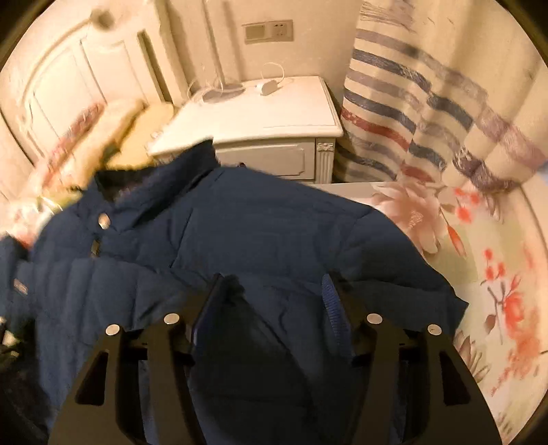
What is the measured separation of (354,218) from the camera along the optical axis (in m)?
0.126

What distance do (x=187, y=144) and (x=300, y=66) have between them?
1.652ft

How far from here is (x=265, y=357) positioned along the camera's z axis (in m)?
0.094

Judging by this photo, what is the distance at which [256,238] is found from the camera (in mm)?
124

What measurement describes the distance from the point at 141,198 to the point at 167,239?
0.050 metres

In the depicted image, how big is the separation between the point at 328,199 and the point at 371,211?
3.0cm

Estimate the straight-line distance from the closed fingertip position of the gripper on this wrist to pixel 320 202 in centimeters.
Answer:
6.0

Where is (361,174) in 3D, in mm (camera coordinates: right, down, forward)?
(254, -157, 576)

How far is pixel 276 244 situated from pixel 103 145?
2.552 ft

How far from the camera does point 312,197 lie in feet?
0.460

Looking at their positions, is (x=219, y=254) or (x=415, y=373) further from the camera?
(x=219, y=254)

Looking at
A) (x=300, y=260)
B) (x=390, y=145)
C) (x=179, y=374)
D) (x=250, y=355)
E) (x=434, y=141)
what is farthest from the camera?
(x=390, y=145)

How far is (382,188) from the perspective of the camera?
163 millimetres

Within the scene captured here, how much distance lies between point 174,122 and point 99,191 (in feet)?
1.622

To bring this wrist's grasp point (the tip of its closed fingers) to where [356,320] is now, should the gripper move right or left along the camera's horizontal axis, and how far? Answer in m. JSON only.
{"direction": "right", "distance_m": 0.030}

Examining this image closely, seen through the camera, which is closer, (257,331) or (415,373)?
(415,373)

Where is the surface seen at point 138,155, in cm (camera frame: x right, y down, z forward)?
(-42.3, -22.2, 52.7)

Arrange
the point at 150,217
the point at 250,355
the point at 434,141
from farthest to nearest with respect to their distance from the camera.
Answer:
the point at 434,141
the point at 150,217
the point at 250,355

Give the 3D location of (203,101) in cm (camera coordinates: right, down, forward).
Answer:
(-24.6, -42.8, 60.0)

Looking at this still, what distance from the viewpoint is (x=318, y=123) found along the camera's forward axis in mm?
456

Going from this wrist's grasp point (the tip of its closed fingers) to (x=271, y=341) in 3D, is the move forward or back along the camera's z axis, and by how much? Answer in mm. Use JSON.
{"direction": "back", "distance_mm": 30}

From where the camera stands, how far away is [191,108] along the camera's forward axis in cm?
59.3

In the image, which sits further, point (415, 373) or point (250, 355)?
point (250, 355)

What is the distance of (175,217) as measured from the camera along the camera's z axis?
0.474ft

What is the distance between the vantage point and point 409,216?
0.145 metres

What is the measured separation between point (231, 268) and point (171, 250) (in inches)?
1.84

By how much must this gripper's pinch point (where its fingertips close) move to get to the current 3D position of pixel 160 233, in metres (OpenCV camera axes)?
(-0.084, -0.032, 0.008)
